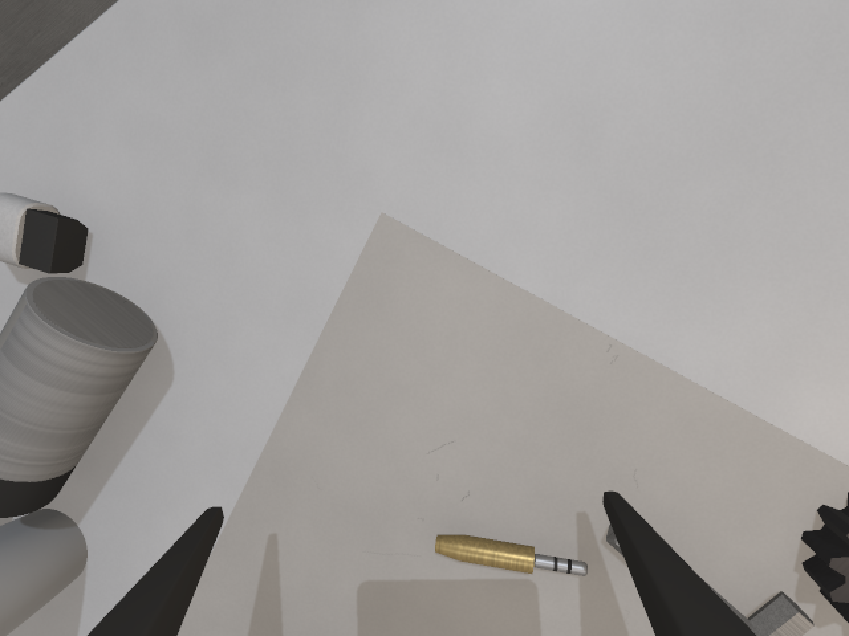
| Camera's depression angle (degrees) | 78 |
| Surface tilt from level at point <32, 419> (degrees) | 34 |
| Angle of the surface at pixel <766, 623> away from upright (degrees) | 30 |
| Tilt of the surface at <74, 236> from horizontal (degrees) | 90 |
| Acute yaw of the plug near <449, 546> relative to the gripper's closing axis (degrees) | 7 |
